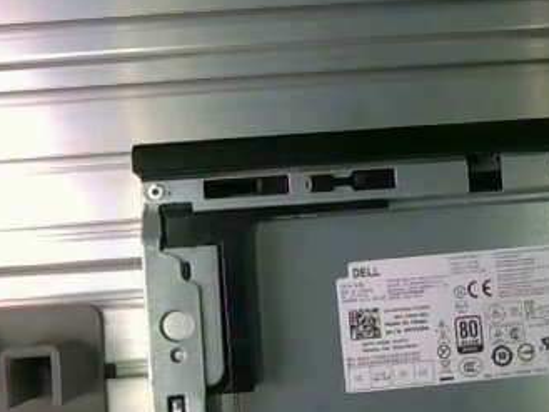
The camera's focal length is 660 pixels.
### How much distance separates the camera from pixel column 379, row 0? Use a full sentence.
The camera depth at pixel column 379, row 0 is 39.0 cm.

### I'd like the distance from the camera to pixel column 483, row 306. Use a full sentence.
The distance from the camera to pixel column 483, row 306 comes out to 21.3 cm.

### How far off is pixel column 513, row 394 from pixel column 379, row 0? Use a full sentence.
From pixel column 379, row 0 to pixel column 513, row 394 it is 25.6 cm.

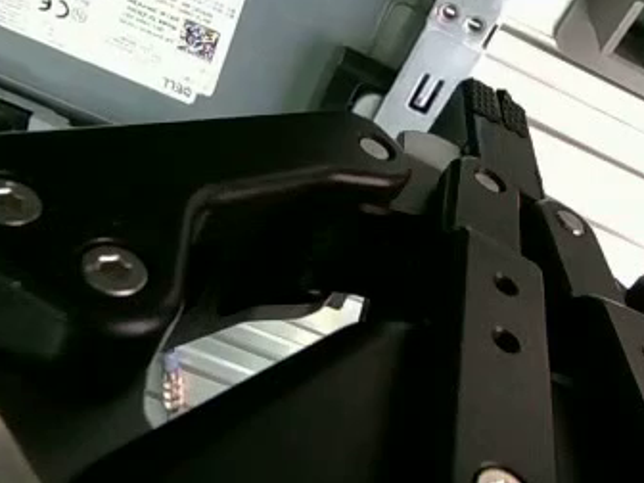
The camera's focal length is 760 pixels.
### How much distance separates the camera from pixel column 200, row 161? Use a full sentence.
The camera depth at pixel column 200, row 161 is 9.7 cm.

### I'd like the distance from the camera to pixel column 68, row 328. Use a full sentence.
The distance from the camera to pixel column 68, row 328 comes out to 7.2 cm.

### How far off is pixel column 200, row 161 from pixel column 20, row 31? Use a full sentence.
From pixel column 20, row 31 to pixel column 200, row 161 it is 14.9 cm.

